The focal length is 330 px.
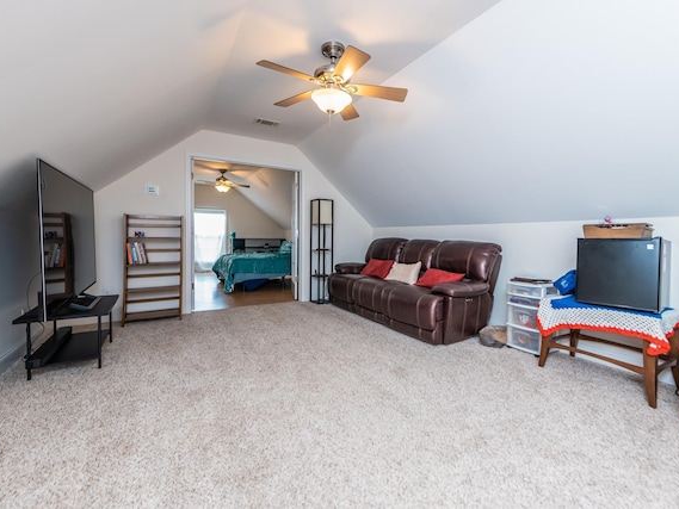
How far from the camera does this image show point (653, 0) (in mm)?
1492

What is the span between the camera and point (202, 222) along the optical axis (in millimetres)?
9161

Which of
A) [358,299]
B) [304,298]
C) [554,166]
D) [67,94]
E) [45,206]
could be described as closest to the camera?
[67,94]

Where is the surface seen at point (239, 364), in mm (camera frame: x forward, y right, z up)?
(2702, -814, -898)

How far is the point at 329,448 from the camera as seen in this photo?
162cm

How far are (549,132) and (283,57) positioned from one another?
2.15m

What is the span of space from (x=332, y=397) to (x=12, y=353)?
104 inches

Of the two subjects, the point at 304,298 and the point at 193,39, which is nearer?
the point at 193,39

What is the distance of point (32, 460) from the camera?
1558mm

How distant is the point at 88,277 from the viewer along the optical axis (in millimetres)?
3091

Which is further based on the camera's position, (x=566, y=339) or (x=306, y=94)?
(x=566, y=339)

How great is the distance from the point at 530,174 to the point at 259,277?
4.76 metres

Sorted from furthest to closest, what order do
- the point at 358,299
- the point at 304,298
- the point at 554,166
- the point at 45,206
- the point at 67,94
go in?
the point at 304,298, the point at 358,299, the point at 554,166, the point at 45,206, the point at 67,94

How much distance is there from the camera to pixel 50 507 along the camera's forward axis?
4.23 feet

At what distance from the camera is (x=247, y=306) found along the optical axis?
487 cm

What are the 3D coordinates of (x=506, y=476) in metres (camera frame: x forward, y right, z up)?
(1.42, 0.74, -0.98)

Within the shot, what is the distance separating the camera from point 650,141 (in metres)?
2.00

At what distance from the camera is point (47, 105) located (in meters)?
1.75

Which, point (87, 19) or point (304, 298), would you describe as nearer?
point (87, 19)

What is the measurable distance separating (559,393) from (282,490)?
189cm

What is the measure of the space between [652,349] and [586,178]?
4.25 feet

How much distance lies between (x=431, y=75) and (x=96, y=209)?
4019 millimetres

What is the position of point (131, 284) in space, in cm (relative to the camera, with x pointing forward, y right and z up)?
(416, -258, -37)
